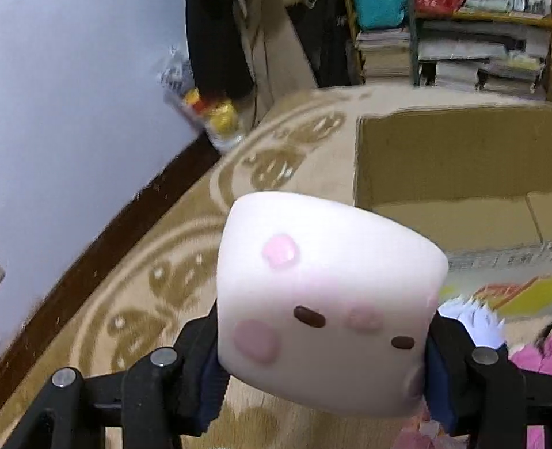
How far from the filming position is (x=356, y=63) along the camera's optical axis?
1098 millimetres

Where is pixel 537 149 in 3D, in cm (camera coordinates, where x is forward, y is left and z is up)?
(26.0, -24.1, 6.7)

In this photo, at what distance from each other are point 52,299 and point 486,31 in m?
1.654

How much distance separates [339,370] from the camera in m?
0.081

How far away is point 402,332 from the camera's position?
3.22 inches

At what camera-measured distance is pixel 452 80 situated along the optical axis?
999 millimetres

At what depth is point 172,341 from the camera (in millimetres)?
309

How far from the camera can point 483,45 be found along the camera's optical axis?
0.890 meters

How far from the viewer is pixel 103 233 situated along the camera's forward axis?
1120mm

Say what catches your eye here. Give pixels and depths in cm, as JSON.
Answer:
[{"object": "pink marshmallow-face plush", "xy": [329, 304], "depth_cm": 8.1}]

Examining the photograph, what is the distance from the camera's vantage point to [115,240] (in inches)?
45.61

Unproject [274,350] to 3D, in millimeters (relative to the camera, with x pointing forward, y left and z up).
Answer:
(83, 1, -31)

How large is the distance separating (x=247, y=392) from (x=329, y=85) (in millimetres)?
1148

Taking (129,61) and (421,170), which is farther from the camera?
(129,61)

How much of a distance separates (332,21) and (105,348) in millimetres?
1175

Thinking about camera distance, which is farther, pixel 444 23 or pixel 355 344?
pixel 444 23

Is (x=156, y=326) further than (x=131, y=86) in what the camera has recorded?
No

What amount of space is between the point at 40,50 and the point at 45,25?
77 millimetres
